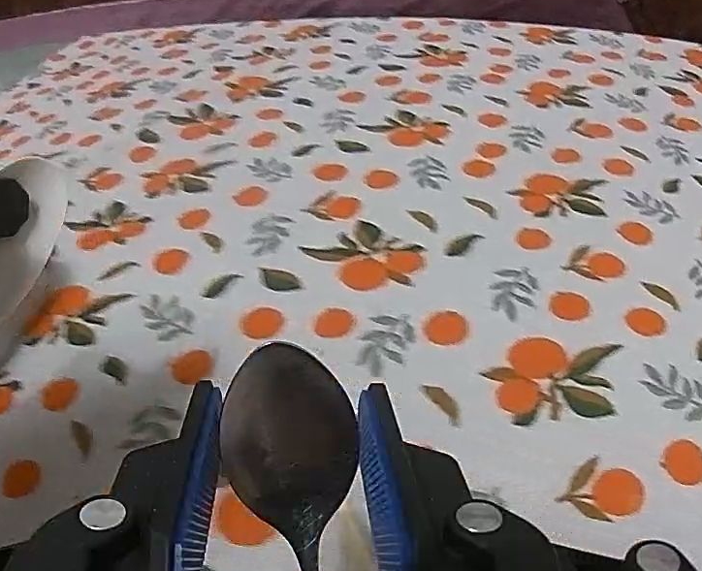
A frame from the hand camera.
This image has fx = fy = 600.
**Is pixel x=494, y=171 nearer to the camera than pixel x=484, y=115, or the other way round? Tell me briefly.**
From the camera's viewpoint, the closer of pixel x=484, y=115 and pixel x=494, y=171 is pixel x=494, y=171.

**What depth does the camera see pixel x=457, y=236 at? Measure in cm. Tell me briefly.**
Pixel x=457, y=236 is at a depth of 32.2 cm.

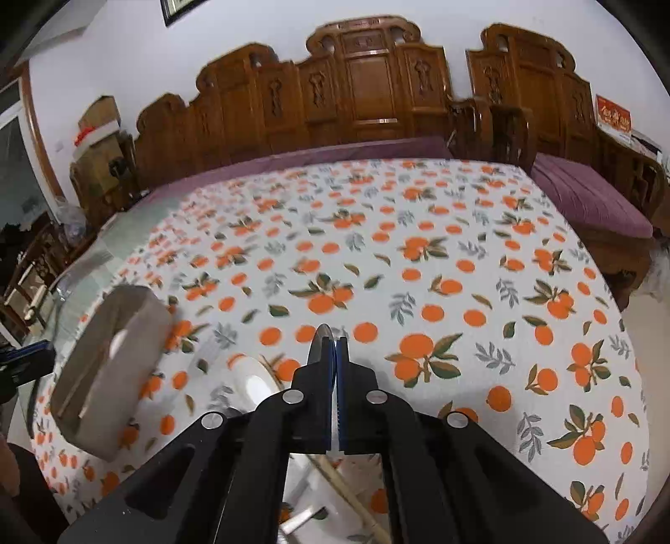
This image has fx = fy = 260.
**Is pixel x=333, y=298 nearer to the camera than pixel x=481, y=91, or the other way round? Tell me briefly.**
From the camera's viewpoint, the closer of pixel x=481, y=91 and pixel x=333, y=298 is pixel x=333, y=298.

**What depth does the camera see pixel x=286, y=379 at? Measure in cm. Tell me briefly.**
Pixel x=286, y=379 is at a depth of 19.6 cm.

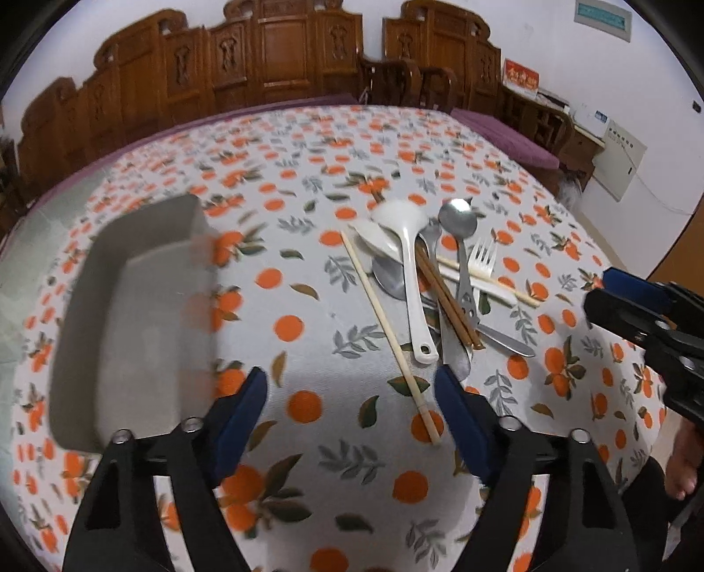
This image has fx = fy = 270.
**Is pixel x=403, y=394 nearer to the camera than pixel x=285, y=309, or the other way round? Tell me briefly.**
From the camera's viewpoint, the closer of pixel x=285, y=309 and pixel x=403, y=394 is pixel x=403, y=394.

**What depth does the camera see pixel x=384, y=228 at? Measure in cm. Tell me briefly.**
Pixel x=384, y=228 is at a depth of 22.9 cm.

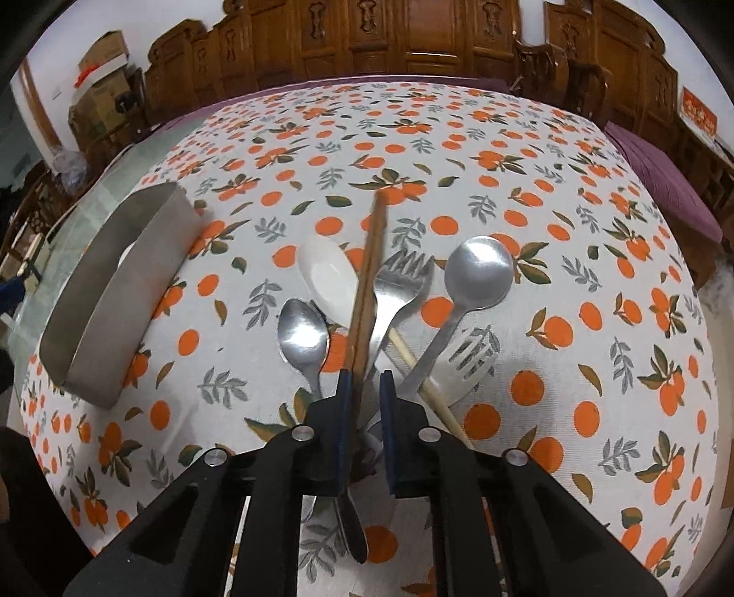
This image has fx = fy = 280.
**Is pixel x=290, y=405 nearer to the camera than pixel x=417, y=458, or the other way round? Tell me briefly.**
From the camera's viewpoint, the closer of pixel x=417, y=458 and pixel x=290, y=405 is pixel x=417, y=458.

**What depth does the camera see pixel x=224, y=258 at? Measure in cm. Tell me briefly.**
Pixel x=224, y=258 is at a depth of 20.8 cm.

